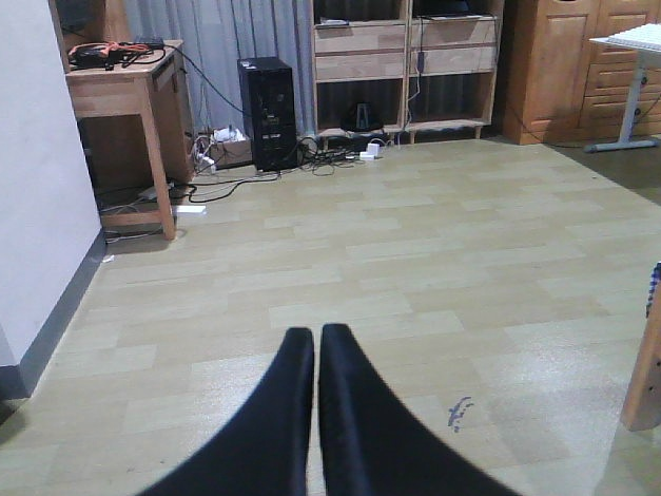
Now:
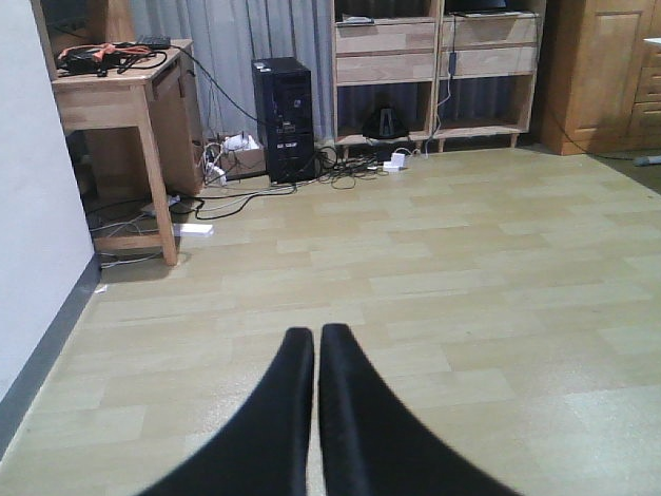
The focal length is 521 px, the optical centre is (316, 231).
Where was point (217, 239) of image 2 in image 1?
[210, 218]
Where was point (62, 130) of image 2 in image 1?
[74, 117]
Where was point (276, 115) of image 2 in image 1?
[261, 108]
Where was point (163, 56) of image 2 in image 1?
[162, 53]
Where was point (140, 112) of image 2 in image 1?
[143, 101]
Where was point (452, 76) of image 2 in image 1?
[421, 73]
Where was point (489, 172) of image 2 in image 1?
[455, 160]
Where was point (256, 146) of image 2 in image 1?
[243, 138]
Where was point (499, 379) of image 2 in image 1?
[451, 318]
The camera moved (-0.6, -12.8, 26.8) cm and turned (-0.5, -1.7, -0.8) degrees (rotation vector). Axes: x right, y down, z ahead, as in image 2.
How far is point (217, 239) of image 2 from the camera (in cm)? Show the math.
Match in image 1: (210, 218)
Lens distortion: small
Corrected for the turn = (210, 218) rotated by (0.5, 1.7, 0.8) degrees = (226, 212)
Parallax in y = 212 - 239 = -27 px
Pixels from centre = 212 - 231 = -19 px
Depth = (focal length * move down - pixels from centre * move ahead) / parallax = (521 * (-12.8) - (-19) * 26.8) / (-27) = (-6668.8 - (-509.2)) / (-27) = -6159.6 / (-27) = 228.1 cm
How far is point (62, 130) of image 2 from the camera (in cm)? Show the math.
Match in image 1: (74, 117)
Lens distortion: small
Corrected for the turn = (74, 117) rotated by (0.5, 1.7, 0.8) degrees = (94, 111)
Parallax in x = 94 - 62 = 32 px
Pixels from centre = 94 - 316 = -222 px
Depth = (focal length * move right - pixels from centre * move ahead) / parallax = (521 * (-0.6) - (-222) * 26.8) / 32 = (-312.6 - (-5949.6)) / 32 = 5637 / 32 = 176.2 cm
